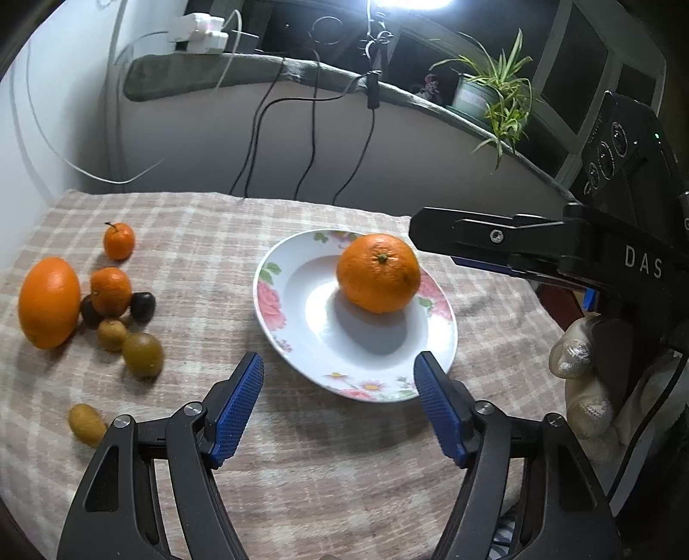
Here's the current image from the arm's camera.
Prompt: I'd like the distance from the camera to the surface at (319, 218).
Response: I'd say 33.7 cm.

Prompt: Can you measure the surface at (492, 413) to the surface at (402, 424)?
Response: Around 12.5 cm.

Prompt: need distance the surface at (319, 218) to the surface at (443, 331)
Response: They're about 21.0 cm apart.

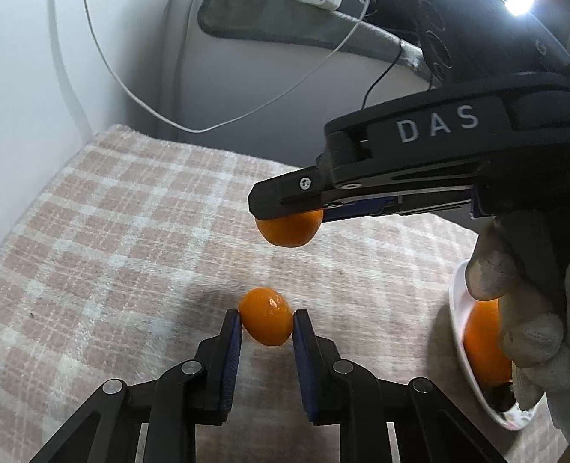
Prompt: I'd like the distance from the camera to the surface at (377, 281).
Response: I'd say 20.4 cm.

Prompt: Can you measure the surface at (395, 278) to the surface at (377, 281)?
Response: Around 2.4 cm.

Prompt: need distance the surface at (259, 54) to the surface at (150, 193)
Response: They're about 26.4 cm apart.

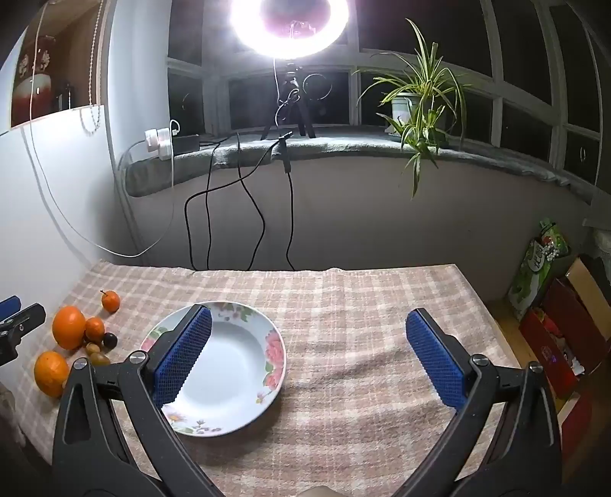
Prompt: I'd like the distance from the camera to the surface at (343, 382).
Response: I'd say 21.5 cm.

Prompt: Can you measure the surface at (256, 366) to the surface at (262, 301)?
Response: Around 11.6 cm.

Prompt: need distance the surface at (288, 213) to the surface at (343, 382)
Response: They're about 34.9 cm apart.

